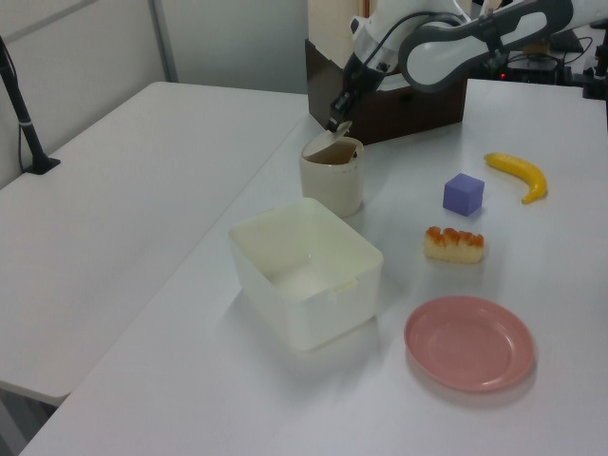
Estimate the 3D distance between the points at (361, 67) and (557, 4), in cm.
34.8
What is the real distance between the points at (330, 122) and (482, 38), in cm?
38.3
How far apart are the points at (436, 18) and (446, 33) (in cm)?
7.8
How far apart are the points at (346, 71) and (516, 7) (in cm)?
33.5
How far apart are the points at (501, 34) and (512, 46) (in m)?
0.03
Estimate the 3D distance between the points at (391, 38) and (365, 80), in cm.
9.7
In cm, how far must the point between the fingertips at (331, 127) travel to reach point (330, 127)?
1.5
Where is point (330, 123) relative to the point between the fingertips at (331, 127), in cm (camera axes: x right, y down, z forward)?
-0.3, -0.6, -2.2
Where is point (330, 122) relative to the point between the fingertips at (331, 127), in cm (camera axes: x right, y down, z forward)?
-0.3, -0.8, -2.3
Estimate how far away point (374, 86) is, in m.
1.08
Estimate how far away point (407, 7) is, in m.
0.95
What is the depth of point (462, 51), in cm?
88.0
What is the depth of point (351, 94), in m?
1.09
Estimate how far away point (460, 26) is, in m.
0.94
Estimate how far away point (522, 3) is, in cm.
83.6
